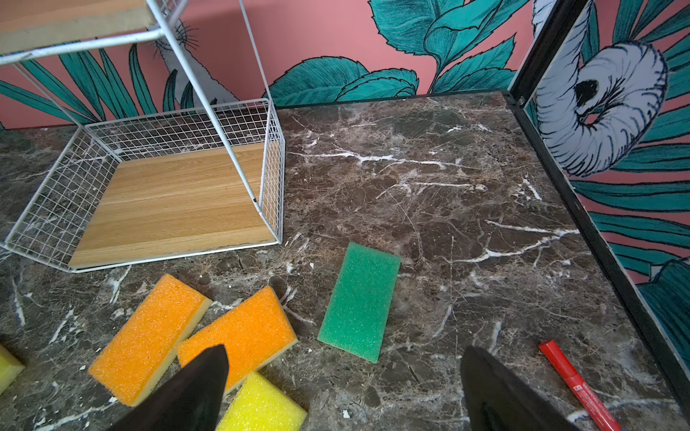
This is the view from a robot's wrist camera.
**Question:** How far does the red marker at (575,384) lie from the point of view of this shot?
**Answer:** Approximately 234 mm.

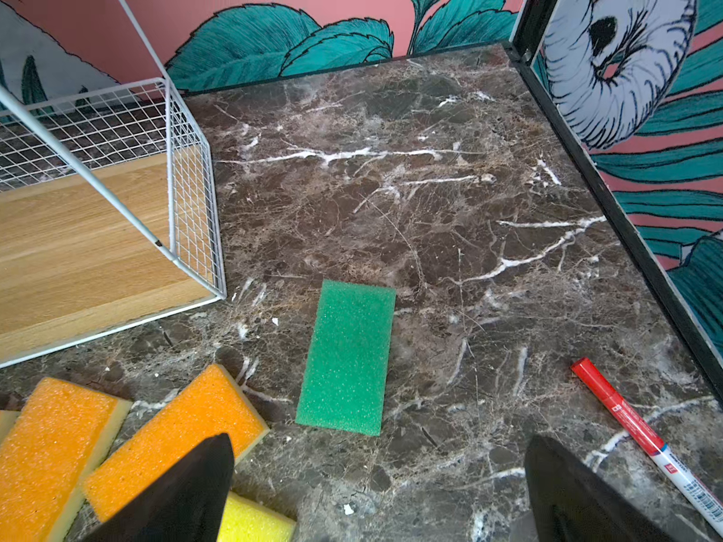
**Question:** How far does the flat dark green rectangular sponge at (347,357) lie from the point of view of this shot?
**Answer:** Approximately 257 mm.

